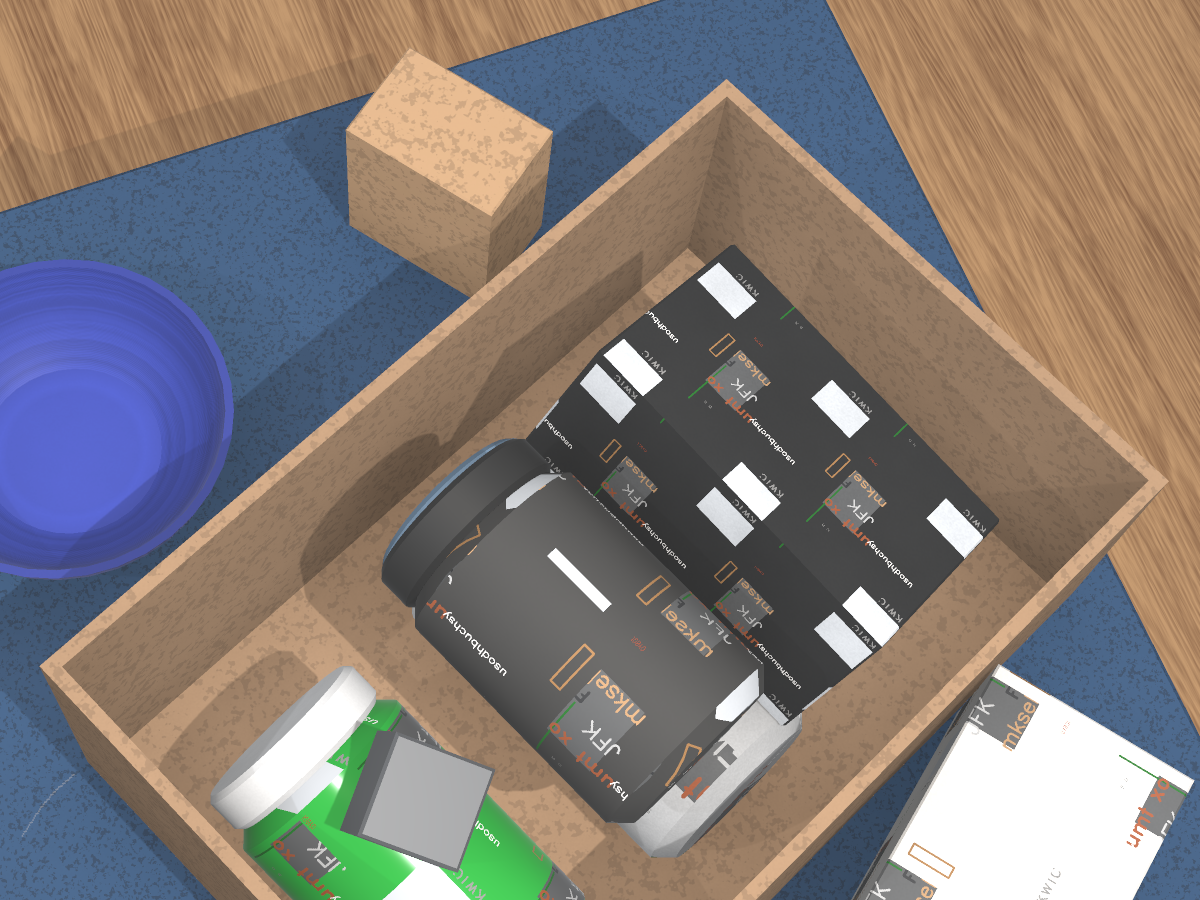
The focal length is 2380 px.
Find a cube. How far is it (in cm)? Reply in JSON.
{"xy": [417, 799], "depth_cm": 71.2}
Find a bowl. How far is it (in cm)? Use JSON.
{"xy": [102, 417], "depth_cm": 87.2}
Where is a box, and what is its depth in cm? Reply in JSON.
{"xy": [446, 173], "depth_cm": 83.8}
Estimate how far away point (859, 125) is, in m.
0.95
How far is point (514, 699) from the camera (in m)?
0.72
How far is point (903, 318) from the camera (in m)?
0.82
